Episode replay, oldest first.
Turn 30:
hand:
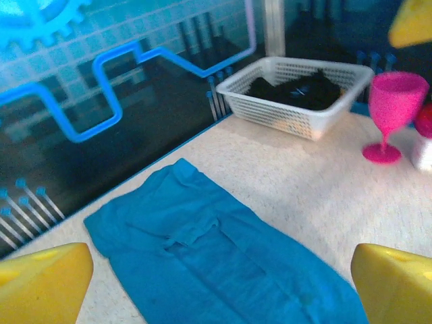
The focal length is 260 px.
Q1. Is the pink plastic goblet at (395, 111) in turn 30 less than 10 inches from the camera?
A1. nope

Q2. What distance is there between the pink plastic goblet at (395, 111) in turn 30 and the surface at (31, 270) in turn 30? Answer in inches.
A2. 21.8

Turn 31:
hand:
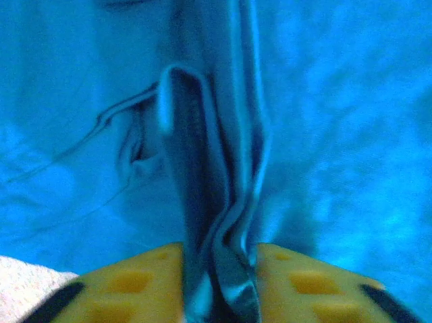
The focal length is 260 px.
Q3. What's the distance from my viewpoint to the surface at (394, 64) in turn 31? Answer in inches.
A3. 3.1

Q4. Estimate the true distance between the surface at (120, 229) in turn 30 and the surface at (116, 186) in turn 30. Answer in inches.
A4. 7.5

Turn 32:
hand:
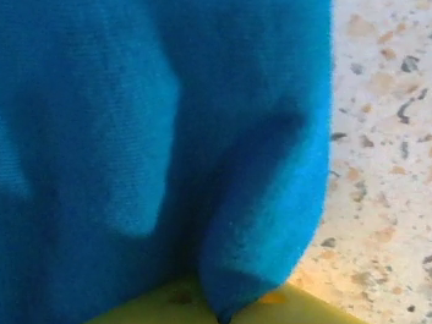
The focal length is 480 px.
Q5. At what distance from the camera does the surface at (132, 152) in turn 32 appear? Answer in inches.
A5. 3.1

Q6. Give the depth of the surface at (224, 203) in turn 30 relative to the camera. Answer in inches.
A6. 21.3

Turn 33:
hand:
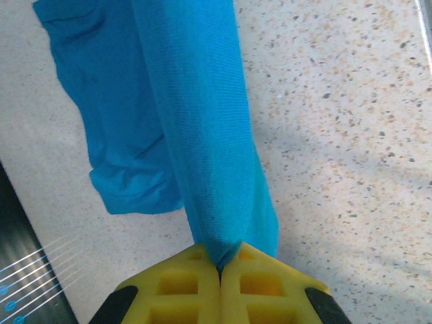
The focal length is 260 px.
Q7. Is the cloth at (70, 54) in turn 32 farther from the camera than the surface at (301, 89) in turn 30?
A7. nope

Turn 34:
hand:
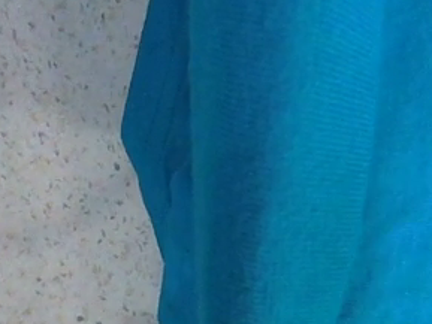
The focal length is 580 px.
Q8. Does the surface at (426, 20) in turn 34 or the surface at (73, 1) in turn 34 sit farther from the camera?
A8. surface at (73, 1) in turn 34

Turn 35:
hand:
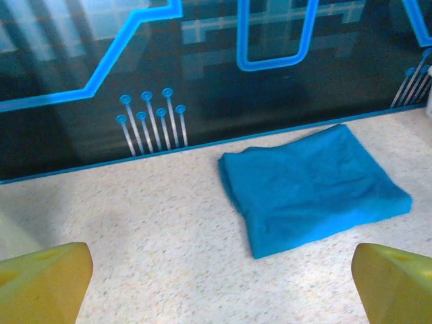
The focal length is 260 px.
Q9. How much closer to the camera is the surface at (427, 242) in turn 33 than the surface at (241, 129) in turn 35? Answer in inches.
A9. 14.9

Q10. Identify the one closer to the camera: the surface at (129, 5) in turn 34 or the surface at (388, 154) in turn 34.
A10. surface at (388, 154) in turn 34

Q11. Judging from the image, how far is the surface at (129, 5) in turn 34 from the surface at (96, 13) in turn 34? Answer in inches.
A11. 0.7

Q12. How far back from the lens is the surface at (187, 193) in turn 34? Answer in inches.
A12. 8.3

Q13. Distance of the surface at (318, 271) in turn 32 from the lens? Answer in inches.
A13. 3.5

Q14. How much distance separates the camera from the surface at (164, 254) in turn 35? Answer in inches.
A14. 15.6

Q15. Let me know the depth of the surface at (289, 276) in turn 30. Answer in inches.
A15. 15.9

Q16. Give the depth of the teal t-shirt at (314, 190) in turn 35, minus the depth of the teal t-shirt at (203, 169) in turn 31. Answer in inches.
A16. 13.2

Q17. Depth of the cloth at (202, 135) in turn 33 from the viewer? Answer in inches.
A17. 3.0

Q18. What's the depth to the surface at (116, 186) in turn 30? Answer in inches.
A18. 27.3

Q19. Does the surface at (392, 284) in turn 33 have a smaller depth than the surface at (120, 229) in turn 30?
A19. yep

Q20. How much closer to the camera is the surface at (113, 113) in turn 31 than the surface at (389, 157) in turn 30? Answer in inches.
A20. 16.5

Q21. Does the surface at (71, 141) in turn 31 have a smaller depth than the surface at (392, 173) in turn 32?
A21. nope

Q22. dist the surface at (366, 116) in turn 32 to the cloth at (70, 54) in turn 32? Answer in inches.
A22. 1.9

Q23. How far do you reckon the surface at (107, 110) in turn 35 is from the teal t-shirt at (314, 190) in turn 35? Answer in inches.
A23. 15.2

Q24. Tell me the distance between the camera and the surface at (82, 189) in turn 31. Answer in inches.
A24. 6.4

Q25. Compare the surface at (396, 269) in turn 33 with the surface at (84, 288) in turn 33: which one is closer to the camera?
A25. surface at (396, 269) in turn 33

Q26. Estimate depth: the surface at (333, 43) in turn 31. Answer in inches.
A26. 3.4

